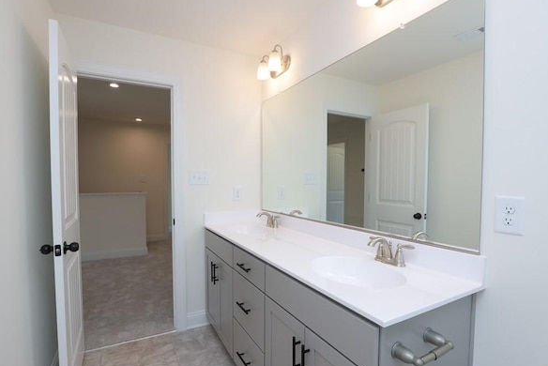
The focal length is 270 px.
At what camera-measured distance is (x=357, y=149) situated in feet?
5.30

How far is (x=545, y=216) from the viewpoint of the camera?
2.79 feet

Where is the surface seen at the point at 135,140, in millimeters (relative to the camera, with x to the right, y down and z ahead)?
(-2768, -848, 5336)

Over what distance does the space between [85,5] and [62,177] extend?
1.19 m

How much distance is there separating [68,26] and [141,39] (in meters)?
0.45

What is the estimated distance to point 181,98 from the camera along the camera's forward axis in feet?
7.06

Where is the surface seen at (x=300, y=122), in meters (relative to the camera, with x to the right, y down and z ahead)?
(0.21, -0.47, 2.10)

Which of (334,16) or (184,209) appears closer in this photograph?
(334,16)

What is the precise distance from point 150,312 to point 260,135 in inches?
75.3

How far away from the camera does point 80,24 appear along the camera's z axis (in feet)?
6.10

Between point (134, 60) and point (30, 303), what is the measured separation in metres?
1.69

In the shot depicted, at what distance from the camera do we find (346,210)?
1625 millimetres

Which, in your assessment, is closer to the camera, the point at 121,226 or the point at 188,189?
the point at 188,189

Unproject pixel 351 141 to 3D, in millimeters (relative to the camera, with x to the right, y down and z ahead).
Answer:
(470, -252, 1648)

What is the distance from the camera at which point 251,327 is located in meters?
1.44

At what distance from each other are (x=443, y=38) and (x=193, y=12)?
58.7 inches

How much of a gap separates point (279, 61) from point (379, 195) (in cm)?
135

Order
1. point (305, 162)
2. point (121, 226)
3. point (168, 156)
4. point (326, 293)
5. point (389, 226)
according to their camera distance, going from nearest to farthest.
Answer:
point (326, 293) < point (389, 226) < point (305, 162) < point (121, 226) < point (168, 156)

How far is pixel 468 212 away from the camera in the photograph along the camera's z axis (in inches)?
41.6

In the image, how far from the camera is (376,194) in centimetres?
148

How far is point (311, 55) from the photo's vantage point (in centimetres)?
189

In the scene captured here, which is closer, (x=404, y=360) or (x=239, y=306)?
(x=404, y=360)

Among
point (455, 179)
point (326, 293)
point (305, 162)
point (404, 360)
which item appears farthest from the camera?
point (305, 162)
